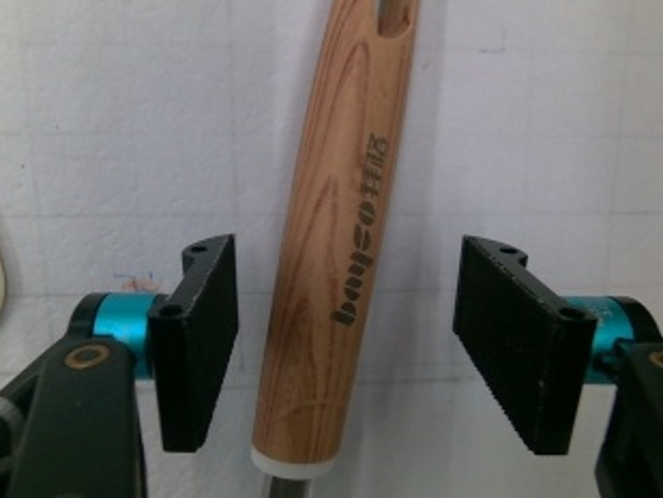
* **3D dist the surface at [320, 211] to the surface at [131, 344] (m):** 0.044
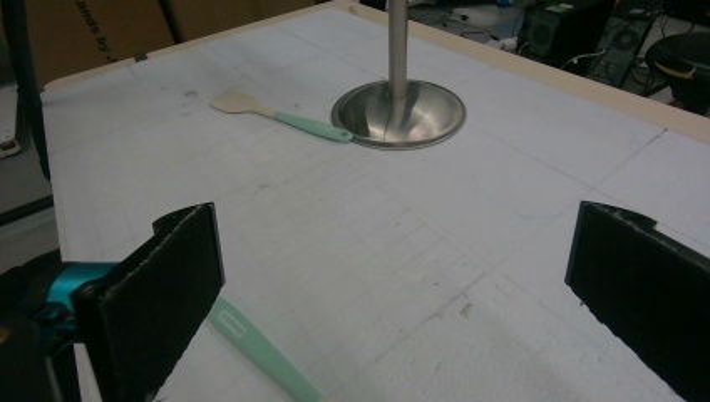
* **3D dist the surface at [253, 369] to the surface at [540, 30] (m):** 1.664
